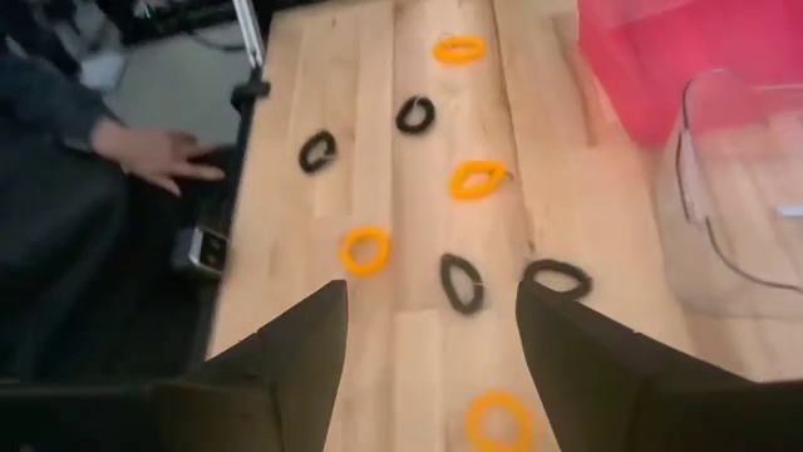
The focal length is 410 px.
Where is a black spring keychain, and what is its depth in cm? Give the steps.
Position in the image: (414, 129)
Edge pixels: (397, 115), (434, 115)
Span in the image = 434 - 397 = 37 px
Actual span ≈ 4.5 cm
Distance = focal length × actual span / span in the image = 410 × 4.5 / 37 = 49.9 cm
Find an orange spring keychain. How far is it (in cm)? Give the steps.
Position in the image: (494, 397)
Edge pixels: (467, 421), (533, 421)
Span in the image = 533 - 467 = 66 px
Actual span ≈ 5.4 cm
Distance = focal length × actual span / span in the image = 410 × 5.4 / 66 = 33.5 cm
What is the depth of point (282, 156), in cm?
51.2
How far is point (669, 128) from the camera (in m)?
0.371
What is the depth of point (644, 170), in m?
0.392
